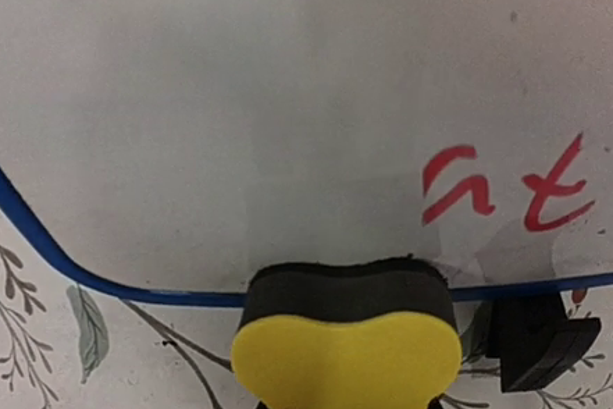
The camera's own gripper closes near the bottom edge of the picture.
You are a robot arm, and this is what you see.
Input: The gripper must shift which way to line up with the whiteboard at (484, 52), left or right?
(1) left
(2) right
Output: (2)
